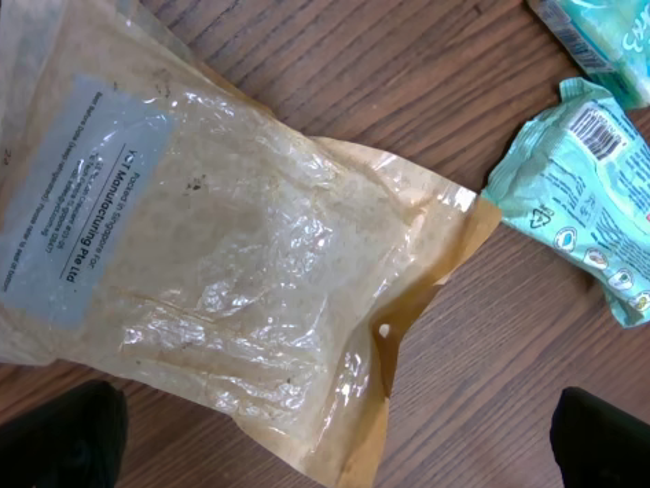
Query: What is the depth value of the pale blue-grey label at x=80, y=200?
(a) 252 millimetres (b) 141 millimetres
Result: b
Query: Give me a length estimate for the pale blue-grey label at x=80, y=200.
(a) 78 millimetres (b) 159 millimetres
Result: a
